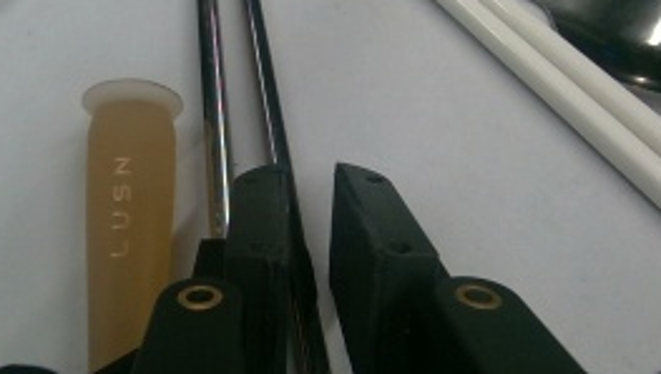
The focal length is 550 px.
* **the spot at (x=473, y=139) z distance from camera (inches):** 5.3
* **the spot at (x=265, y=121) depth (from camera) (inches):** 5.1
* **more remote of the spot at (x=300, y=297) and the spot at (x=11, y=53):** spot at (x=11, y=53)
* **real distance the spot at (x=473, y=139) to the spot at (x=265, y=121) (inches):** 2.0
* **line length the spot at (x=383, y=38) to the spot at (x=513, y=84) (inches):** 1.3
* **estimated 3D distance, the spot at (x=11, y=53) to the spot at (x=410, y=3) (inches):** 4.1
